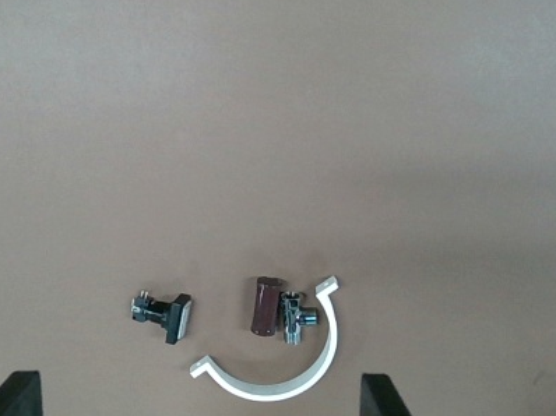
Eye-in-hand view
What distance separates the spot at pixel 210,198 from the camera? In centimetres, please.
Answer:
60.1 cm
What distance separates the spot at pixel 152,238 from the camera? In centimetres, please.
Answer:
60.7 cm
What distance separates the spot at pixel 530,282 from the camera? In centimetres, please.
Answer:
63.4 cm
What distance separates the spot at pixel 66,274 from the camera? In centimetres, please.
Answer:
61.1 cm
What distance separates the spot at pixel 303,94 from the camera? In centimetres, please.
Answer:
58.2 cm
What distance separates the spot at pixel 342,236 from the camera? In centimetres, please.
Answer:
61.5 cm
